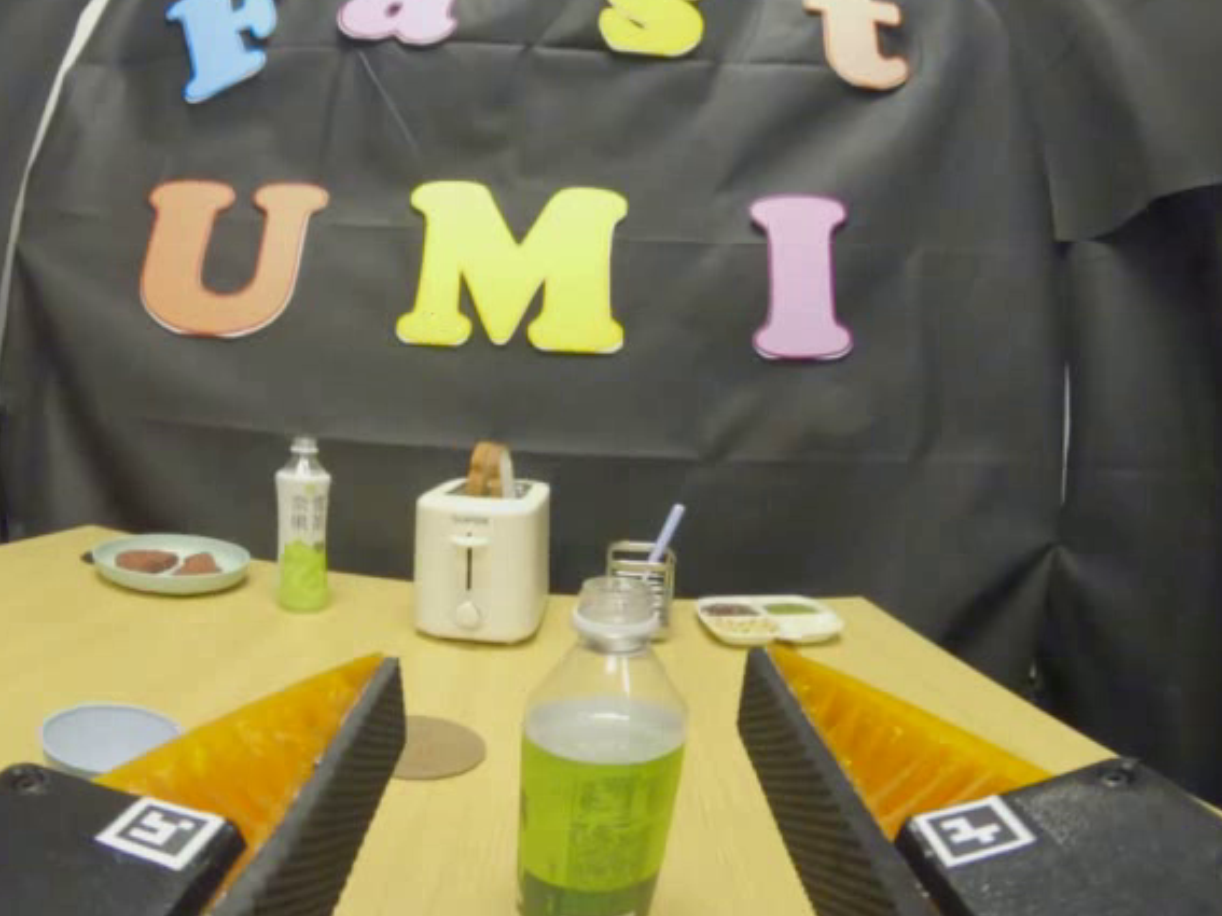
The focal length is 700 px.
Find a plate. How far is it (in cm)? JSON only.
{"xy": [171, 574], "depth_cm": 66.7}
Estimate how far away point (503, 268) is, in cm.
100.9
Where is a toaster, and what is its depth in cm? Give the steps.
Location: (481, 559)
Edge pixels: (414, 560), (548, 560)
Apparent span = 548 − 414 = 134 px
Real span ≈ 13.1 cm
Depth = focal length × real span ÷ apparent span = 700 × 13.1 ÷ 134 = 68.4 cm
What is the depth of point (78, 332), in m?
0.938
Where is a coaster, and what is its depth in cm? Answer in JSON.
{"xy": [438, 748], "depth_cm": 40.6}
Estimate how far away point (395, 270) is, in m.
1.001
